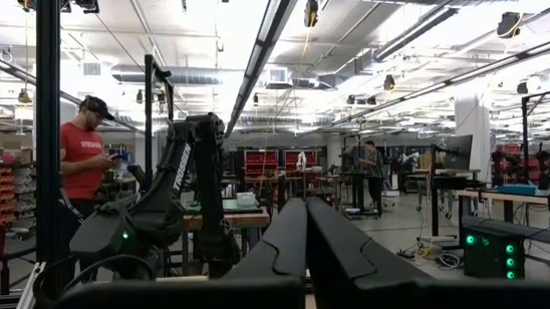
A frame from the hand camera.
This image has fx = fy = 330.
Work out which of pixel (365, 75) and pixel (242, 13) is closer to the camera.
pixel (242, 13)

